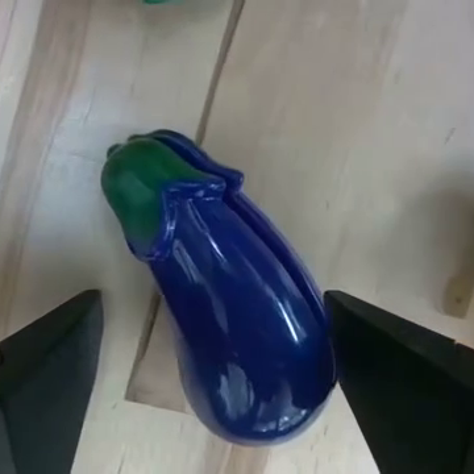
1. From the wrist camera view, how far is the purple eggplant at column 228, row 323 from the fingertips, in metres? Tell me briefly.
About 0.022 m from the purple eggplant at column 228, row 323.
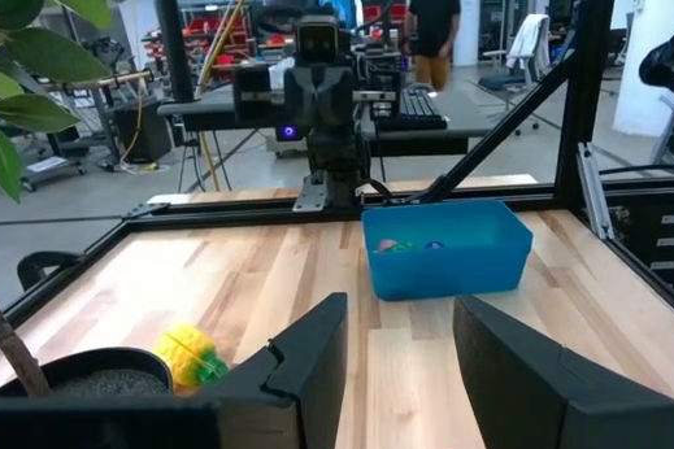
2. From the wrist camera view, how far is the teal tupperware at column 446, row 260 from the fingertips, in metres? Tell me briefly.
About 0.440 m from the teal tupperware at column 446, row 260.
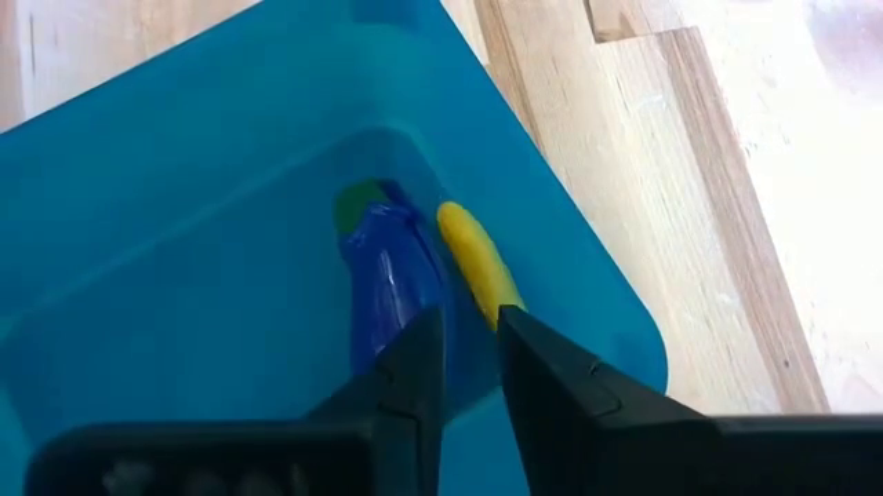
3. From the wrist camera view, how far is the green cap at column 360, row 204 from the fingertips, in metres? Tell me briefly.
About 0.071 m from the green cap at column 360, row 204.
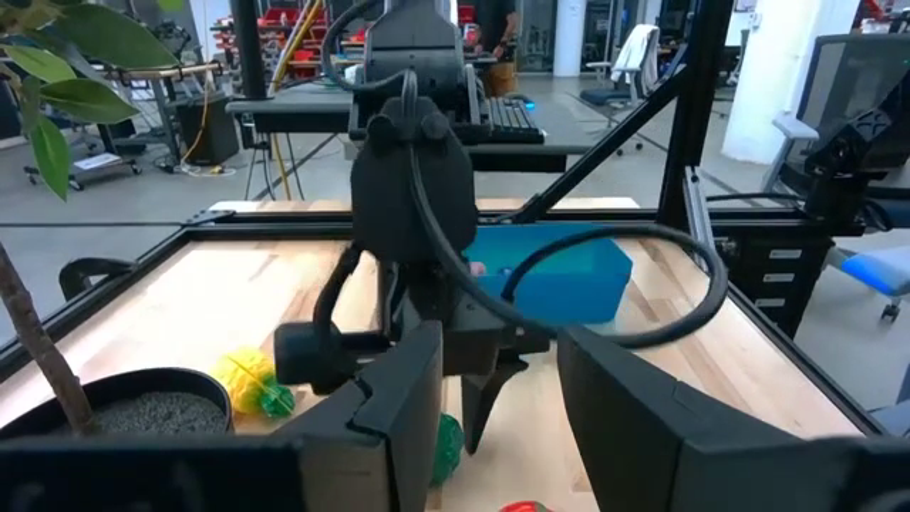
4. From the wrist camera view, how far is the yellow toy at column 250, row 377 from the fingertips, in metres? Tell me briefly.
About 0.382 m from the yellow toy at column 250, row 377.
